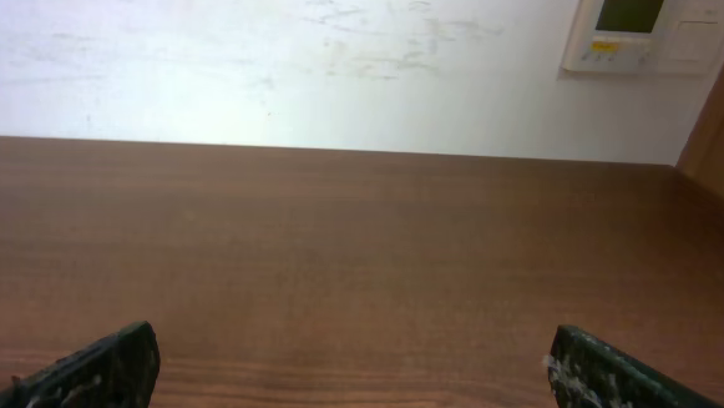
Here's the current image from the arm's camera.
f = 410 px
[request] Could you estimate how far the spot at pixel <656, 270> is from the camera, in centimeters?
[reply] 41.1 cm
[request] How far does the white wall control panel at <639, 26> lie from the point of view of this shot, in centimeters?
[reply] 52.7 cm
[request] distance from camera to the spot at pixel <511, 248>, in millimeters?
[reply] 427 mm
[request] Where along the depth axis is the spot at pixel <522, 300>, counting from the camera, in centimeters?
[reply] 35.9 cm
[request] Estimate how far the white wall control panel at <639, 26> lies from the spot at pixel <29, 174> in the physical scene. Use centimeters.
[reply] 80.3 cm
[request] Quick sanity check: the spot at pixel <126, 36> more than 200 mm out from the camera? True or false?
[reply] True
